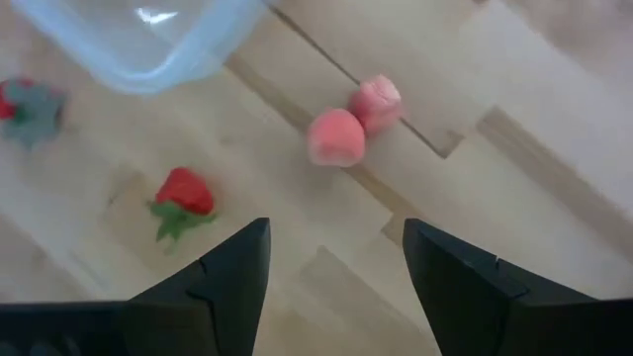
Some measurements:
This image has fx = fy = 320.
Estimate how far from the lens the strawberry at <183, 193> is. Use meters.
0.185m, roughly.
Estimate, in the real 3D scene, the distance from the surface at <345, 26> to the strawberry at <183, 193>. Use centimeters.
13.7cm
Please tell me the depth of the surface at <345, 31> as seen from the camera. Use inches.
Depth: 7.6in.
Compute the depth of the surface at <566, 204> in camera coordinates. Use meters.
0.186m or so.
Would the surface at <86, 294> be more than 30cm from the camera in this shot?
No.
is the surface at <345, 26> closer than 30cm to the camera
Yes.
